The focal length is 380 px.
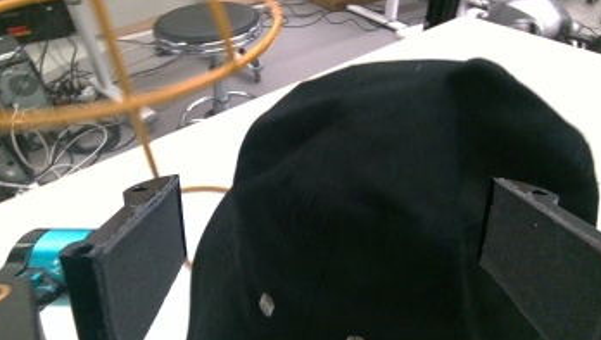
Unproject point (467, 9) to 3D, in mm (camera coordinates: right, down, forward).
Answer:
(1043, -1006, 2368)

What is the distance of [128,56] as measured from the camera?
2024 mm

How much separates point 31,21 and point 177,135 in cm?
234.7

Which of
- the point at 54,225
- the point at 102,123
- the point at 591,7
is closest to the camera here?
the point at 54,225

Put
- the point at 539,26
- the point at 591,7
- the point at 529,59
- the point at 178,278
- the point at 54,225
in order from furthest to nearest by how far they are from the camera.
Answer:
the point at 591,7 → the point at 539,26 → the point at 529,59 → the point at 54,225 → the point at 178,278

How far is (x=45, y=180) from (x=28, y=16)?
1.424 metres

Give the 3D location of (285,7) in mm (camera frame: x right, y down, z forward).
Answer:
(-100, -1097, 2552)

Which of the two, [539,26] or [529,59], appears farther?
[539,26]

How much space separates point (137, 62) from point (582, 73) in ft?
6.372

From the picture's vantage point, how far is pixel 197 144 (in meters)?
0.409

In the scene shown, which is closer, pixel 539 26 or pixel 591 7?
pixel 539 26

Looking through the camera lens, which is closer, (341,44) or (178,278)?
(178,278)

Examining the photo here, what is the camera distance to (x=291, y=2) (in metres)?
2.632

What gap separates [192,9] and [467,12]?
178.3 centimetres

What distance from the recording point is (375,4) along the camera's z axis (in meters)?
2.537

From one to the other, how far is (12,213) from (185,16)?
92.3 cm

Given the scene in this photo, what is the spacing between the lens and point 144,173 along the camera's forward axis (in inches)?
14.76

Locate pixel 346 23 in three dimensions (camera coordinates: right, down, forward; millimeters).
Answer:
(278, -896, 2308)

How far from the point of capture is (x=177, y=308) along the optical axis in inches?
10.16

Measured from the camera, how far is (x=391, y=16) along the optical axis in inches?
88.39

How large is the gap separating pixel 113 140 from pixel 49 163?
227 millimetres

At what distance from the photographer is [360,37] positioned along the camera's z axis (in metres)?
2.153

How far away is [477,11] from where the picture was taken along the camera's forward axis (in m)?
2.285
